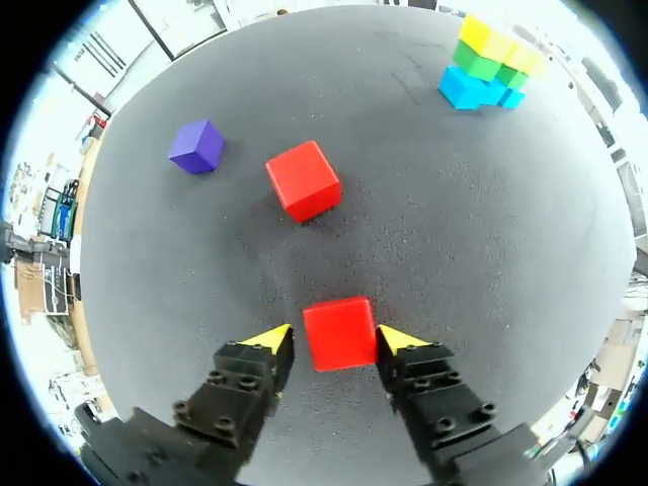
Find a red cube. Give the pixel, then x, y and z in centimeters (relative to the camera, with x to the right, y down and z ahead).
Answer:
[339,331], at (0.3, 3.8, 9.1)

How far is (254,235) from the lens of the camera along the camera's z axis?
128 millimetres

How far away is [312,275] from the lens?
4.80 inches

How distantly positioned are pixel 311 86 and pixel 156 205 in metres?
0.172

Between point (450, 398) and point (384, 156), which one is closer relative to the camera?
point (450, 398)

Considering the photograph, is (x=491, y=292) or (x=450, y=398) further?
(x=491, y=292)

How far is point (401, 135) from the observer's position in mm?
133

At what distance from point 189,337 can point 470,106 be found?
30.0 centimetres

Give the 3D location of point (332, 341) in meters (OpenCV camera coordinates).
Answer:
(-0.001, 0.043, 0.090)

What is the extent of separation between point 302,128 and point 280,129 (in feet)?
0.054

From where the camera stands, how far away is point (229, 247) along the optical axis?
5.02 inches

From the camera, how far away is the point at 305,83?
147mm

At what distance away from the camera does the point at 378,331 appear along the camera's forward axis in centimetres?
9.9

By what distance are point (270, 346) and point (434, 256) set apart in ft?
0.336

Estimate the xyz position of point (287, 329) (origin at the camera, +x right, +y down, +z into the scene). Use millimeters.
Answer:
(-23, 40, 97)

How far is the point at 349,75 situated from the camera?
0.146 m

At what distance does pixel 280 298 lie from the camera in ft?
0.397

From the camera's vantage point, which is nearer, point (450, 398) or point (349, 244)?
point (450, 398)
